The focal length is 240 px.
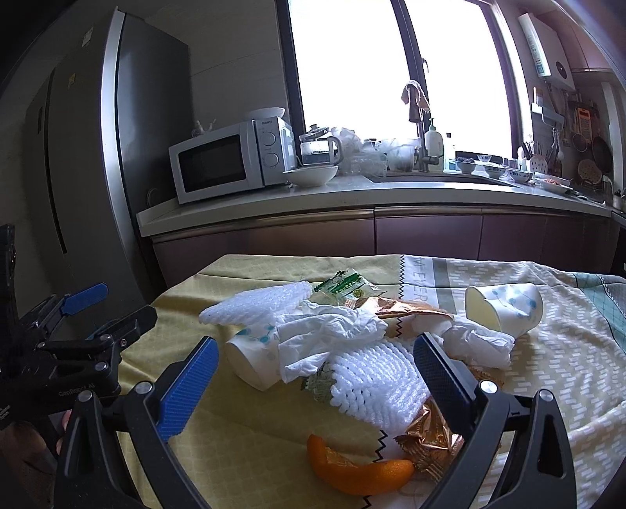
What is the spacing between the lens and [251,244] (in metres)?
0.67

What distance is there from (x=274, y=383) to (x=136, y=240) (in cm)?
77.5

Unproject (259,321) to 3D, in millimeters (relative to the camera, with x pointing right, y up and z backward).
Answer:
(-48, -44, -203)

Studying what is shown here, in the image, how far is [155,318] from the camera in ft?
0.48

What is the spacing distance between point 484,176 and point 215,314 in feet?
4.08

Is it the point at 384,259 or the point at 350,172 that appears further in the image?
the point at 350,172

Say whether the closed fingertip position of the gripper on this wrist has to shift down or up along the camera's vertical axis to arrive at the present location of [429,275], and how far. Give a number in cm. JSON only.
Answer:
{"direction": "up", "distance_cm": 3.0}

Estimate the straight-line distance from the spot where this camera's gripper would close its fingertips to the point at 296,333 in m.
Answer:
0.03

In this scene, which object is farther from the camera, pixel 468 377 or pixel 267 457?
pixel 267 457

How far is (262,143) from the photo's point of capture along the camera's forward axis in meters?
0.72

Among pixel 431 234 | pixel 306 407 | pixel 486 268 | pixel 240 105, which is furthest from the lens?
pixel 240 105

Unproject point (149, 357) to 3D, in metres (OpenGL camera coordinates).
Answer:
(-0.203, -0.106, -0.231)

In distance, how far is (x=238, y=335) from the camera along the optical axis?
7.72 inches

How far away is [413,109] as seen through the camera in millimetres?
700

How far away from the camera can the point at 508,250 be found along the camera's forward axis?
0.60 m

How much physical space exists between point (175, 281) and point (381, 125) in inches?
47.29

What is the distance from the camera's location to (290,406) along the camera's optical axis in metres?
0.18

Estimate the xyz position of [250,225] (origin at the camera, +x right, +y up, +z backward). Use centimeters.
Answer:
(-17.7, 12.6, -63.8)

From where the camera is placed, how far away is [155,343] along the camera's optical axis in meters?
0.26

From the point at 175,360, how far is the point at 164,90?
44.75 inches

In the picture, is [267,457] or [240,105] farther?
[240,105]

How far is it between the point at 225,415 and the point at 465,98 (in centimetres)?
166.6

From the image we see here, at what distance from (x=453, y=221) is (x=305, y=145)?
74.5 centimetres

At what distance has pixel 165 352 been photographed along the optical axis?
24.1 cm

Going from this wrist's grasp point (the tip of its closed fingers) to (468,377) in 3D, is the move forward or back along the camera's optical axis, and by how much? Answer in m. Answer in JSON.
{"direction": "back", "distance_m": 0.061}

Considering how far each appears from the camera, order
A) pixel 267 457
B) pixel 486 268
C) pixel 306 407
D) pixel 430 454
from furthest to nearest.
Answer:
pixel 486 268 → pixel 306 407 → pixel 267 457 → pixel 430 454

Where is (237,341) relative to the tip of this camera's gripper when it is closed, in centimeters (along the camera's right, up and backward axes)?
(-6.4, -2.1, -5.4)
